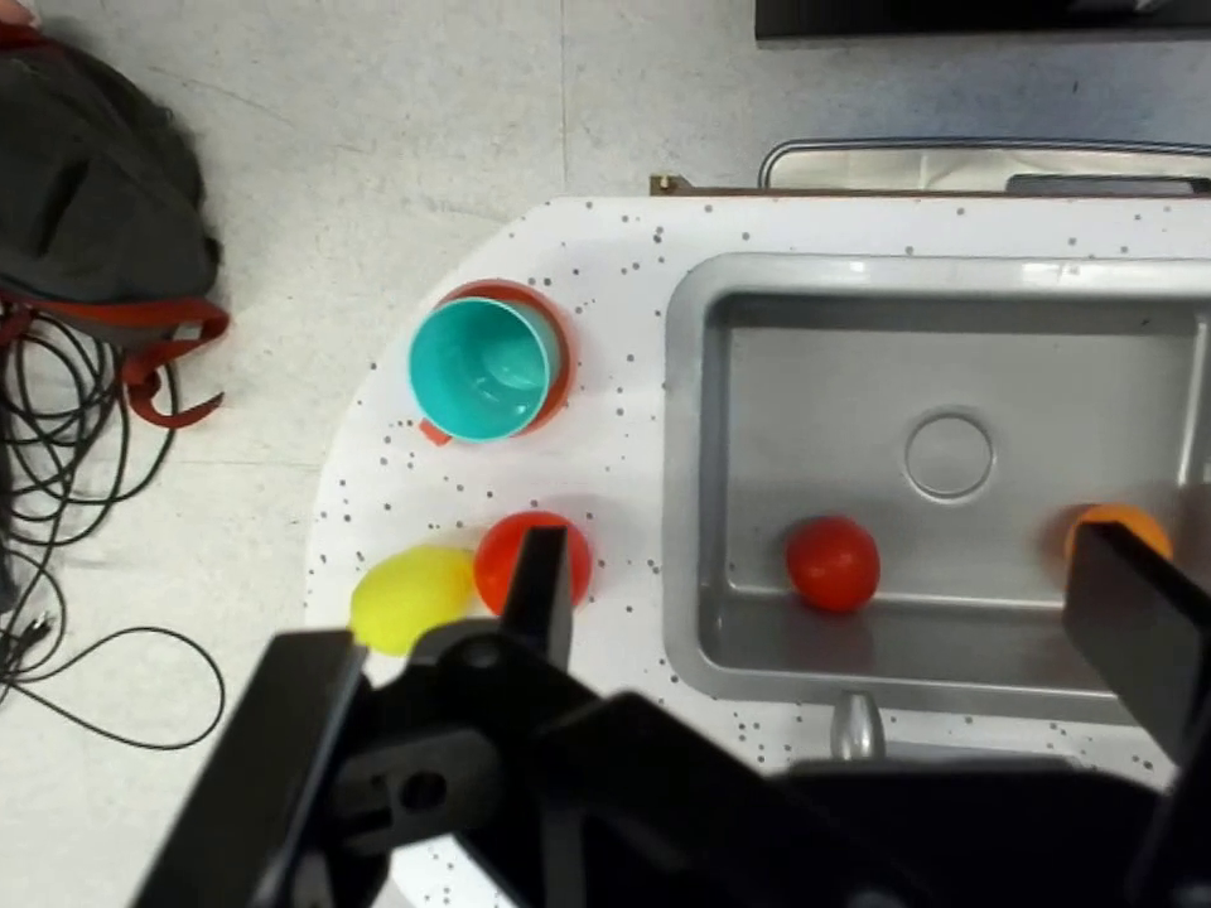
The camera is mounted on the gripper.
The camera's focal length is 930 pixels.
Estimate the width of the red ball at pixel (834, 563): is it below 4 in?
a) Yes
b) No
a) Yes

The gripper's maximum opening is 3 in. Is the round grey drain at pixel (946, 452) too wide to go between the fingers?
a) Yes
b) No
b) No

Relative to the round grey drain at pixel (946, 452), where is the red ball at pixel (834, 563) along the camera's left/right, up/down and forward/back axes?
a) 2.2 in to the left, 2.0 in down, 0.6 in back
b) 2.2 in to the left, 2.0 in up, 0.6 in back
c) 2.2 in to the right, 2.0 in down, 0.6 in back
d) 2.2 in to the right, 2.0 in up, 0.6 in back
a) 2.2 in to the left, 2.0 in down, 0.6 in back

